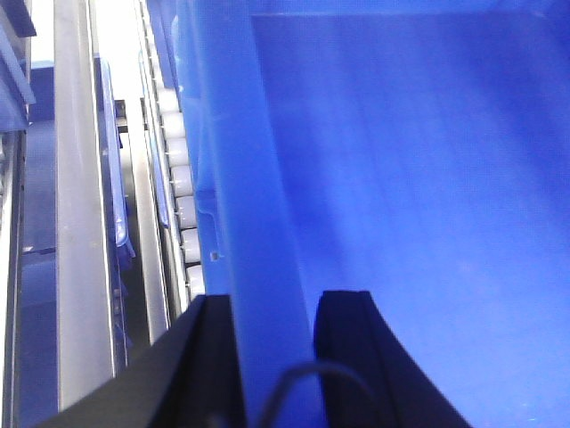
**Question:** Which of the surface at x=107, y=403 and the large bright blue plastic bin at x=427, y=178 is the camera farther from?
**Answer:** The large bright blue plastic bin at x=427, y=178

**Question:** How much extra distance from the camera does the surface at x=54, y=38 have compared with the surface at x=257, y=332?
**Answer:** Approximately 356 mm

**Question:** Need depth of the surface at x=508, y=282 from the camera.
**Answer:** Approximately 282 mm

